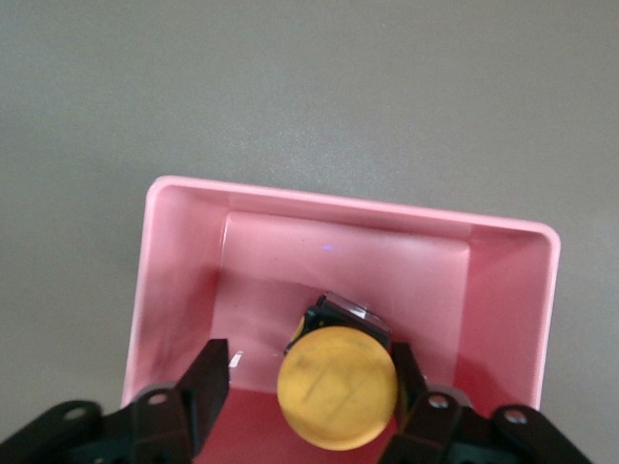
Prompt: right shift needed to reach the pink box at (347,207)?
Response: Yes

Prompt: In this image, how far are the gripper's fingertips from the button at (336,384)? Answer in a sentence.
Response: Measured at the fingertips, my distance to the button at (336,384) is 3.9 cm.

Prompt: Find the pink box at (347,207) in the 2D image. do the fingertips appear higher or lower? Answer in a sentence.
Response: In the 2D image, the fingertips appear lower than the pink box at (347,207).

